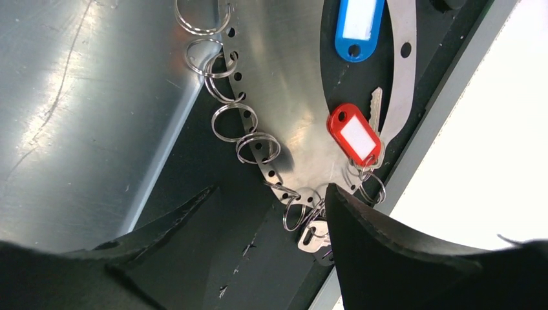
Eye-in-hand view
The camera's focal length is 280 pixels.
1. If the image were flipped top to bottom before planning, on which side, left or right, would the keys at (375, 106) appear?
Right
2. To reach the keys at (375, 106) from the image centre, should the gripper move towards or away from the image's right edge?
Towards
